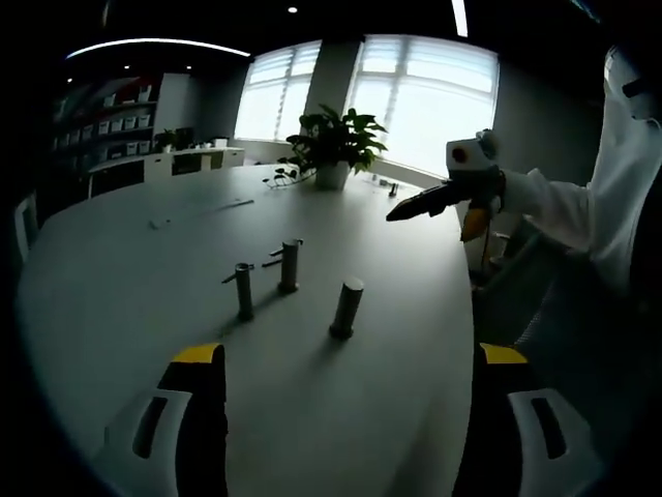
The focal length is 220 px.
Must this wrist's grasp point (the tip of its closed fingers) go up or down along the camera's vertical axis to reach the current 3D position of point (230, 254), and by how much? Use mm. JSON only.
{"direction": "up", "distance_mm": 57}

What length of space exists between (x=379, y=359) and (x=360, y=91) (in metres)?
2.966

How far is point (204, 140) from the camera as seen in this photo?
3.927 metres

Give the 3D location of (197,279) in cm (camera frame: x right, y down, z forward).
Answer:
(-19.5, 3.4, 24.0)

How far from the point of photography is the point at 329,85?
2301 millimetres

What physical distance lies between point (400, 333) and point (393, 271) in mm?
146

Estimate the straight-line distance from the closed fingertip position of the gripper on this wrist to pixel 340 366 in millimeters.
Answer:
85

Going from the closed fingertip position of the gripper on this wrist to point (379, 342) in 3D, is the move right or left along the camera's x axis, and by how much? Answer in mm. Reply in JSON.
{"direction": "right", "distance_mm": 34}

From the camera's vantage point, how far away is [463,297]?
33.4 cm

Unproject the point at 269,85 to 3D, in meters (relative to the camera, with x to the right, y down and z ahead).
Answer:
(-1.313, -2.913, 2.814)

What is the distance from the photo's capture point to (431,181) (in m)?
2.201

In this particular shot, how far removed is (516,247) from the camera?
5.010 ft

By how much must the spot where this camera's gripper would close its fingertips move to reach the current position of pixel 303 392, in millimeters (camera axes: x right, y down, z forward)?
(-38, 57, 37)

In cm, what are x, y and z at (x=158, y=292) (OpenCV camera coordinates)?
(-23.1, 4.9, 19.5)

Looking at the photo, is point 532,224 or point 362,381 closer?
point 362,381

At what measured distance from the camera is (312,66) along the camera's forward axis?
7.843ft

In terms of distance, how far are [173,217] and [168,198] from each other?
188mm

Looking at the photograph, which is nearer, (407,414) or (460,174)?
(407,414)

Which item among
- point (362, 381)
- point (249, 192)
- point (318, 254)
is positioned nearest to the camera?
point (362, 381)

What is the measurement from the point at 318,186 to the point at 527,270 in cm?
80.7

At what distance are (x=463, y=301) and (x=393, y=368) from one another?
7.99 inches

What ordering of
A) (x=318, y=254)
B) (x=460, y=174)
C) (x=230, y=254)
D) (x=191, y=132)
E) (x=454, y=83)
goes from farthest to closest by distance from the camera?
(x=191, y=132), (x=454, y=83), (x=318, y=254), (x=230, y=254), (x=460, y=174)

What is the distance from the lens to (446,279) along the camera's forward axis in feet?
1.257

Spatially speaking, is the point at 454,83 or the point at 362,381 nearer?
the point at 362,381

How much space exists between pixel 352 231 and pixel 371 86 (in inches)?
103.74

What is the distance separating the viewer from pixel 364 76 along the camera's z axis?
2.122 meters

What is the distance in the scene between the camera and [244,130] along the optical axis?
3.344 meters
